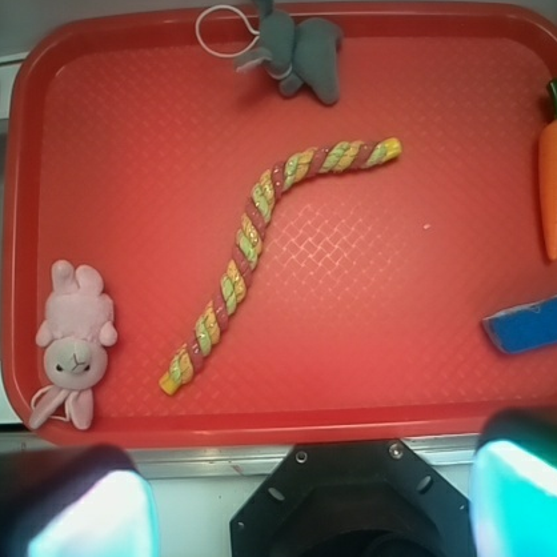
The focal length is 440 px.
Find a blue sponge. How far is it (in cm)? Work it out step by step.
Position in the image: (544, 321)
Endpoints: (536, 303), (548, 345)
Size in pixels = sqrt((548 - 536)^2 + (345 - 303)^2) = 44 px
Real size: about 2.8 cm
Depth = focal length * real size / size in pixels = 440 * 2.8 / 44 = 28.0 cm
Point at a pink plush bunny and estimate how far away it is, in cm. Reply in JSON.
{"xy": [73, 343], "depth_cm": 26.8}
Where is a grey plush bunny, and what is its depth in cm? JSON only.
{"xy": [299, 52], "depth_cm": 28.5}
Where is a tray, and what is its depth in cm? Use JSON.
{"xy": [447, 259], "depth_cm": 29.7}
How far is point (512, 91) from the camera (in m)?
0.31
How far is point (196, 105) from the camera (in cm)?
30.7
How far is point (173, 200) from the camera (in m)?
0.30
